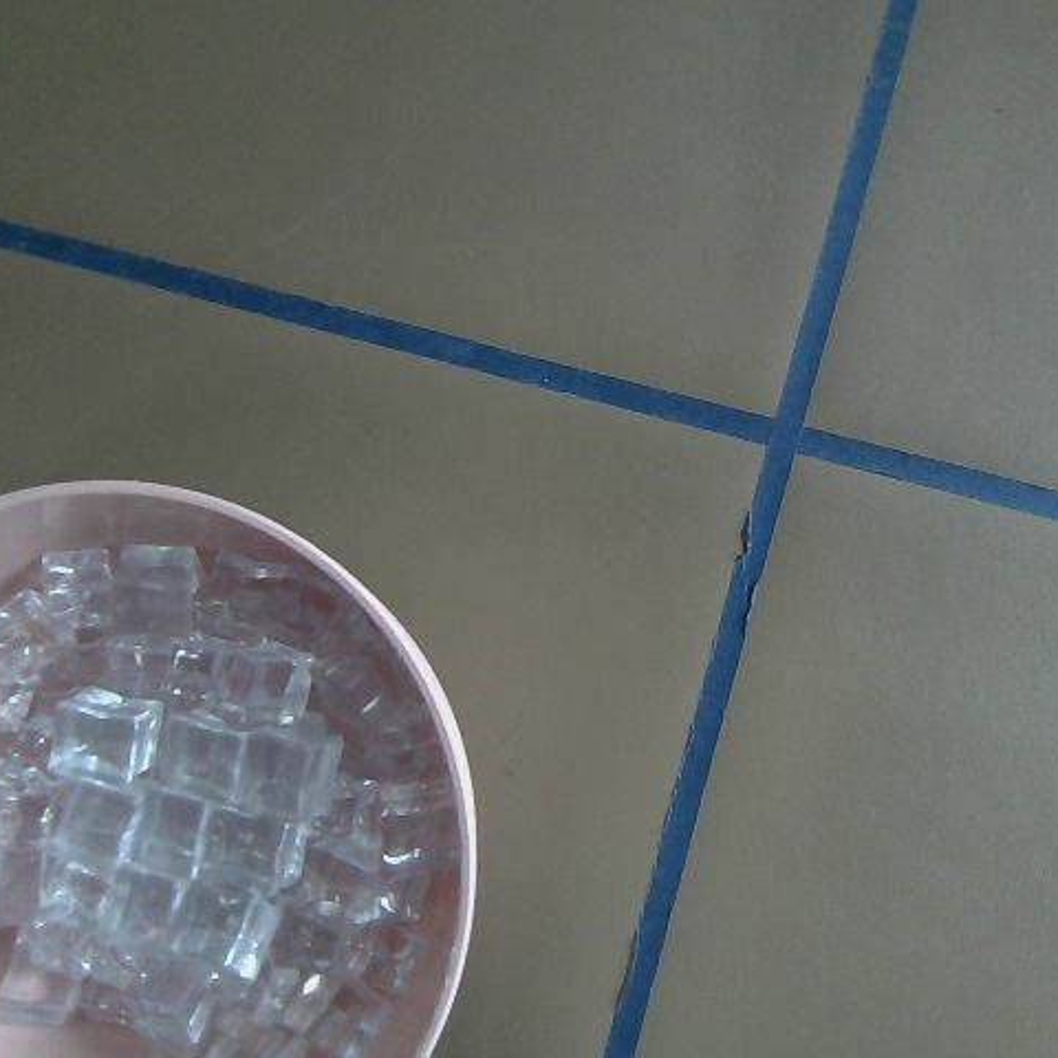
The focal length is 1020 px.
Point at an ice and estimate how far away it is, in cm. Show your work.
Pixel: (104, 732)
Endpoints: (56, 728), (154, 740)
Apparent span = sqrt((154 - 56)^2 + (740 - 728)^2) = 99 px
Physical span: about 3.0 cm
Depth = focal length * physical span / apparent span = 1020 * 3.0 / 99 = 30.9 cm
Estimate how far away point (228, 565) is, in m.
0.321
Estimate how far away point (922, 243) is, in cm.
36.5
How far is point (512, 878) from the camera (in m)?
0.360
